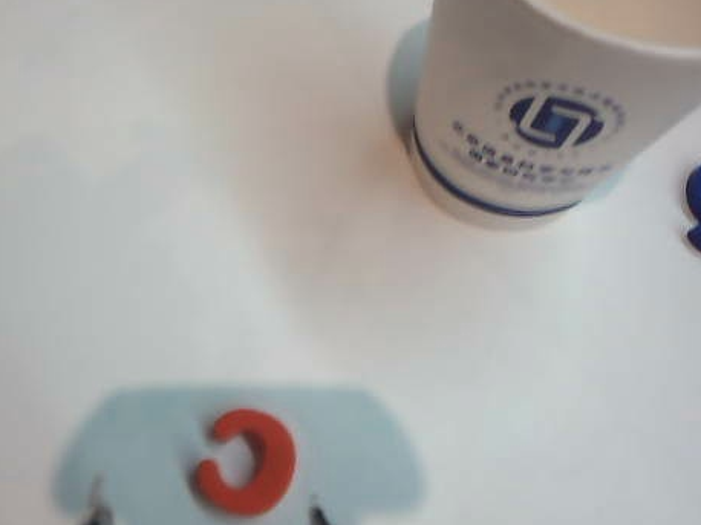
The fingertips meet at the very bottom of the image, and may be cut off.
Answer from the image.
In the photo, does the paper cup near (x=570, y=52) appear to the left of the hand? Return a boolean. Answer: False
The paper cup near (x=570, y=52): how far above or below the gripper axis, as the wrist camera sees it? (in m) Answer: 0.046 up
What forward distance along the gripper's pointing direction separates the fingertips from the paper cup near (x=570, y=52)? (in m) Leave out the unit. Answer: 0.062
